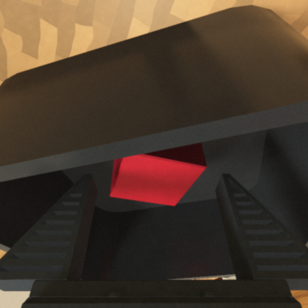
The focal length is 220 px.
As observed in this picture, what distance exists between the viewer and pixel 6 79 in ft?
0.43

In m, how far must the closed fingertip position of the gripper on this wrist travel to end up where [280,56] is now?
0.08

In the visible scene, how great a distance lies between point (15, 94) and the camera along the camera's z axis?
11.1 cm

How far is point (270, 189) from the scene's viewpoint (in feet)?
0.61

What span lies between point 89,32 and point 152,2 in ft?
0.12

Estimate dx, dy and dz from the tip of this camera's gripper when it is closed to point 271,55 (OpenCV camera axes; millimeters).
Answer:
(38, -50, -51)

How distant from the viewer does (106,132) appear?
0.231 ft

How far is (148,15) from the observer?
0.362 ft

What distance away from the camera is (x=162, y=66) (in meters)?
0.09

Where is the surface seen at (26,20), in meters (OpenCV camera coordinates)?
(-0.065, -0.068, 0.110)

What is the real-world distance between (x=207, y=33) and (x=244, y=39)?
0.02 metres

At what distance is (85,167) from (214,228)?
0.14 meters

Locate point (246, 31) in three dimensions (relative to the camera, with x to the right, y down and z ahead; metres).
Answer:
(0.037, -0.050, 0.090)

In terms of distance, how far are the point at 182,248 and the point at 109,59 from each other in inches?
7.36

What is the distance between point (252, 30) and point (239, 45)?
0.01 m

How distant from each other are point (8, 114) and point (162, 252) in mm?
186

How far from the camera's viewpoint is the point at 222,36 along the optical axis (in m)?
0.09

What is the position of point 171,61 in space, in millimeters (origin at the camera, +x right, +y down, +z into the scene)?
(7, -38, 89)

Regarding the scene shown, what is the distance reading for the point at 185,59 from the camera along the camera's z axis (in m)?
0.09

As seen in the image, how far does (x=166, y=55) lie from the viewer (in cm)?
9.5
